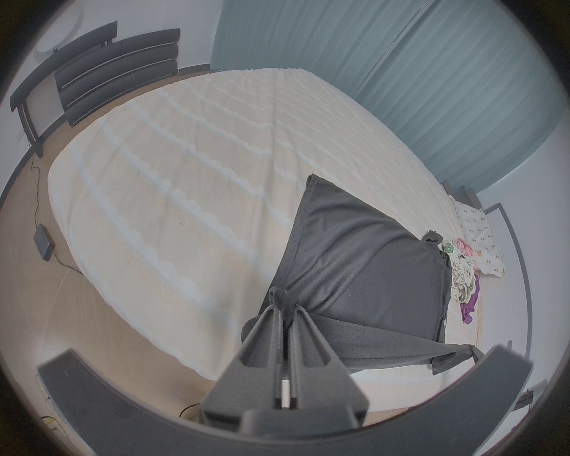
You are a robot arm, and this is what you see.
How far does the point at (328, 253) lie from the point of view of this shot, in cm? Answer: Depth: 22.1 centimetres.
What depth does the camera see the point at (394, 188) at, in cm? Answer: It's roughly 42.8 centimetres from the lens.
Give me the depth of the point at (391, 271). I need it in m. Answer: 0.264 metres.
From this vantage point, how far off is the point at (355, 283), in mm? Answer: 218 millimetres, roughly.
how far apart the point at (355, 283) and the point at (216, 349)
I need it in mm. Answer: Estimated: 206 millimetres.
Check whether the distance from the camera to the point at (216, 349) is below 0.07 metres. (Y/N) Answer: N
